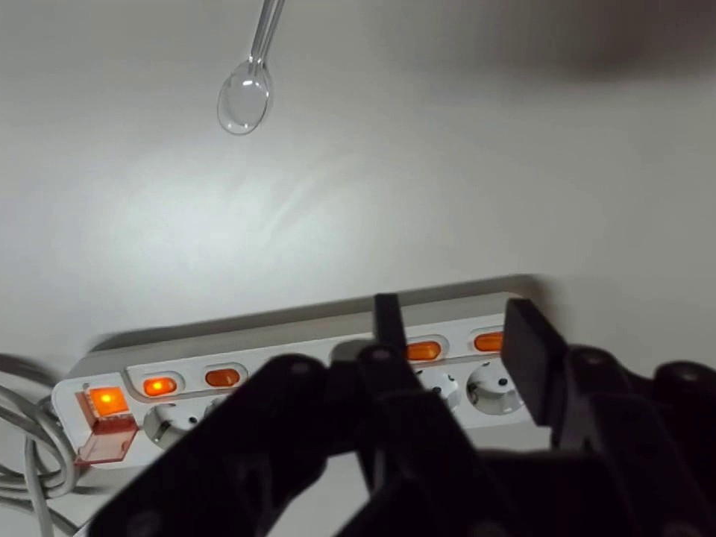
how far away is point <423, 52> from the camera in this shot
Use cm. 29 cm.
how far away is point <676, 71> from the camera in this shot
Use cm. 29 cm.
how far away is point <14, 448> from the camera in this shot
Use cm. 41 cm.
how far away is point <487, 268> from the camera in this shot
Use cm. 34 cm.
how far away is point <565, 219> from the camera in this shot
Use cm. 33 cm.
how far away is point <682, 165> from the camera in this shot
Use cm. 31 cm.
